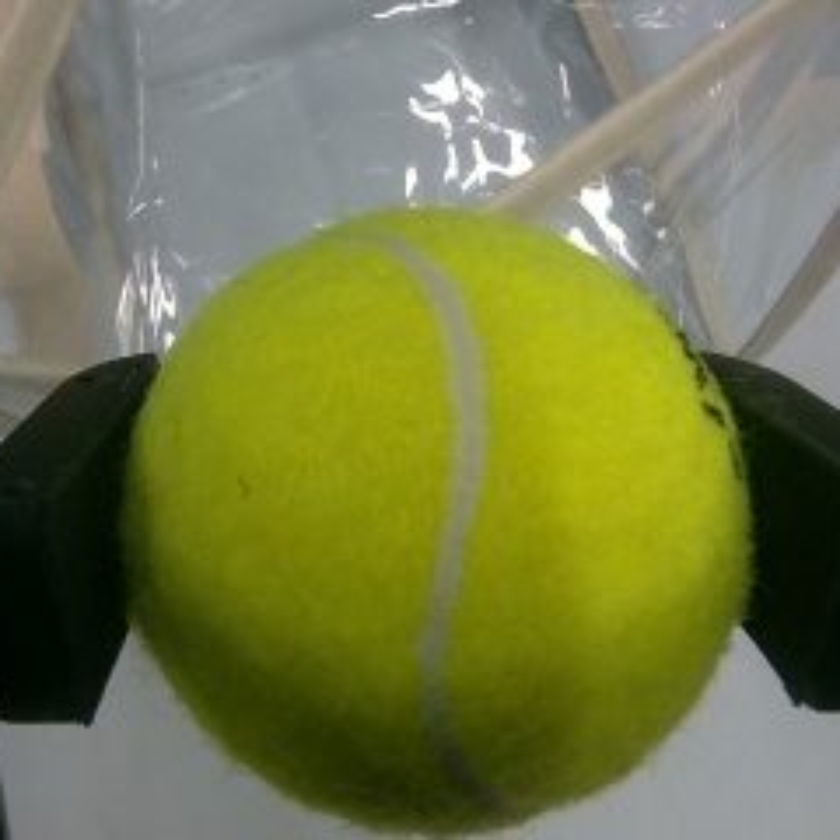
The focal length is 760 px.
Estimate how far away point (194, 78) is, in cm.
35.6
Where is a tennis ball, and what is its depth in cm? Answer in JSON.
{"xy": [439, 509], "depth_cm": 6.6}
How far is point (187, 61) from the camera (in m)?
0.35
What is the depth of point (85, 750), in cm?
31.3
